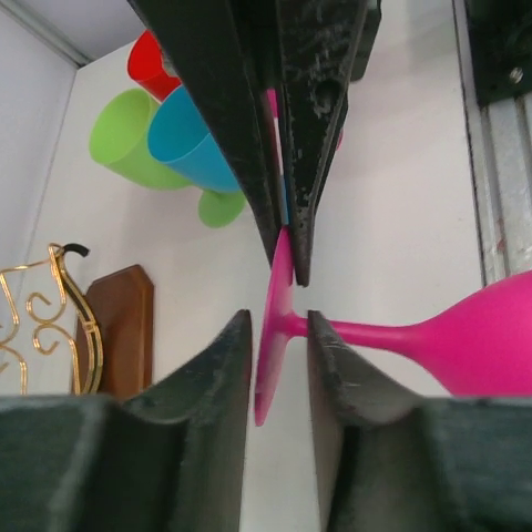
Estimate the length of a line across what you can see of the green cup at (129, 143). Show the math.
Real span ≈ 9.4 cm
Opposite edges: (112, 100), (147, 186)
Apparent span = √((147 − 112)² + (186 − 100)²) = 93 px
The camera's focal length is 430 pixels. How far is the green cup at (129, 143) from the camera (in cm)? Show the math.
Distance = focal length × real span / apparent span = 430 × 9.4 / 93 = 43.5 cm
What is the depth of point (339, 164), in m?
0.472
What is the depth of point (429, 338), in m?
0.152
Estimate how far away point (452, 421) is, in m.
0.036
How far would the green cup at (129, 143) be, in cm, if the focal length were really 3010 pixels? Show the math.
Distance = focal length × real span / apparent span = 3010 × 9.4 / 93 = 304.2 cm
